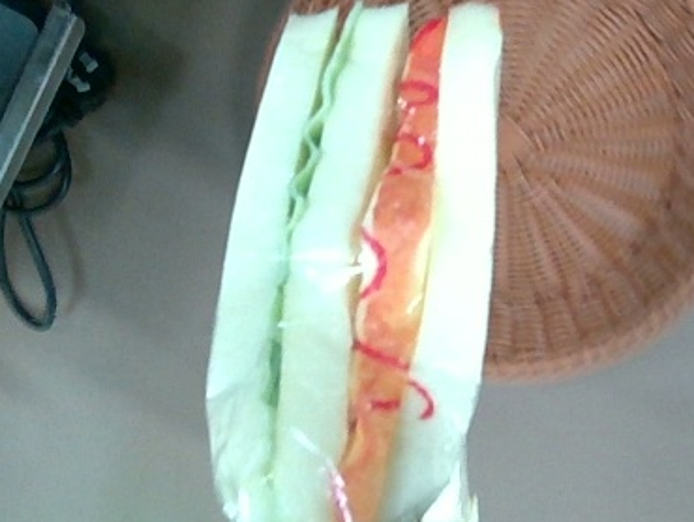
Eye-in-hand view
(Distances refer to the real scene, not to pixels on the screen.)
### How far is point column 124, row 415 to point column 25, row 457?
~0.113 meters

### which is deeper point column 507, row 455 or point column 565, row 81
Point column 507, row 455

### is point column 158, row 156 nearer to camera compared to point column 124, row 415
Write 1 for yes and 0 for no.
1

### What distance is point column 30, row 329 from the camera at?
~0.619 meters

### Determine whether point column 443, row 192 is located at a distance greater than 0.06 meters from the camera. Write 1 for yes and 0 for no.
1

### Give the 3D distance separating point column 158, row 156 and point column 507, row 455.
~0.338 meters

